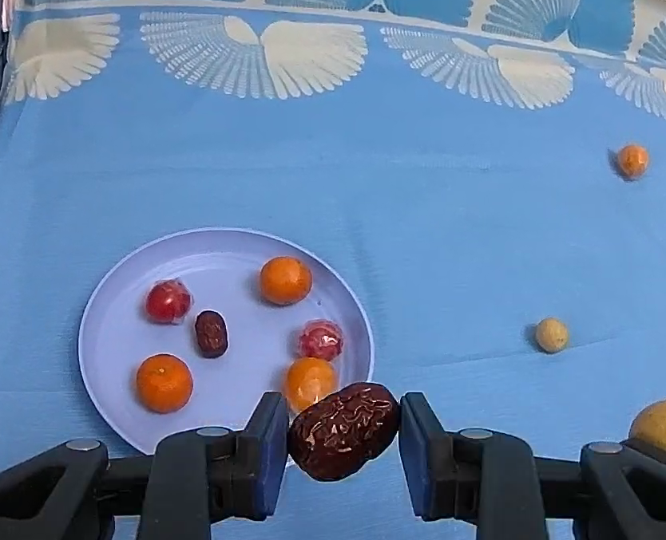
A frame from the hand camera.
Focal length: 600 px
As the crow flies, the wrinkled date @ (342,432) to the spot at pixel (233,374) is 26.8 cm.
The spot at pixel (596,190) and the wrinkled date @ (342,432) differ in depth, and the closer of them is the wrinkled date @ (342,432).
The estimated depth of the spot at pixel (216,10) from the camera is 66.0 cm.
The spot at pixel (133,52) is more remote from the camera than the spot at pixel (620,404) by 19.1 cm.
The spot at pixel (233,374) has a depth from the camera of 39.4 cm.
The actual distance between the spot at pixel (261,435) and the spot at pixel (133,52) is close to 62.0 cm.
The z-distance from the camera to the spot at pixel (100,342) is 38.0 cm.
